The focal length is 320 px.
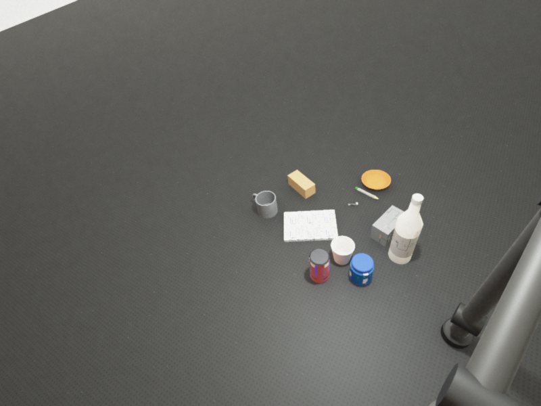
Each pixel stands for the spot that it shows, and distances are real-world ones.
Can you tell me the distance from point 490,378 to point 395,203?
980 millimetres

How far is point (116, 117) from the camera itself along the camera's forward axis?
204.4 centimetres

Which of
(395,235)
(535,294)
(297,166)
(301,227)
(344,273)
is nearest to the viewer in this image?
(535,294)

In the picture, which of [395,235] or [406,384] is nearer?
[406,384]

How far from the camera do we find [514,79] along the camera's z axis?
1.802 m

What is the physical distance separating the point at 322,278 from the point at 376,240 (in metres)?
0.269

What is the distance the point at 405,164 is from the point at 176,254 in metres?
1.065

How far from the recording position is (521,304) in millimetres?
414

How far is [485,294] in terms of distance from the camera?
0.726 meters

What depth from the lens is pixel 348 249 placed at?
1.151m

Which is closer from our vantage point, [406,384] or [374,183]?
[406,384]

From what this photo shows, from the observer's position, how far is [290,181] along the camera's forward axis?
1.424 meters

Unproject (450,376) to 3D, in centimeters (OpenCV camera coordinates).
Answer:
(23.2, 22.4, 41.6)

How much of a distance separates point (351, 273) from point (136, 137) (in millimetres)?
1453

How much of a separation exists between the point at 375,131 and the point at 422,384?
1.153 metres

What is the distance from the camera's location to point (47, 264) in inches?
51.42

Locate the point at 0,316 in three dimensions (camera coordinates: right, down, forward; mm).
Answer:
(-984, 413, 1171)

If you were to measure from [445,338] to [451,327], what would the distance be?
37mm

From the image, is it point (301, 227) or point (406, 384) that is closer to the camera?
point (406, 384)

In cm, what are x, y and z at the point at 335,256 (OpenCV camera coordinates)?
(22.7, 18.7, 111.7)

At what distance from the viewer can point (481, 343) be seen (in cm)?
41.3

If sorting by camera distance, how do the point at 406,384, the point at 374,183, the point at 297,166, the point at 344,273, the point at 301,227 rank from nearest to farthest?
the point at 406,384 → the point at 344,273 → the point at 301,227 → the point at 374,183 → the point at 297,166

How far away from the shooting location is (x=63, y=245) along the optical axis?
4.486 feet
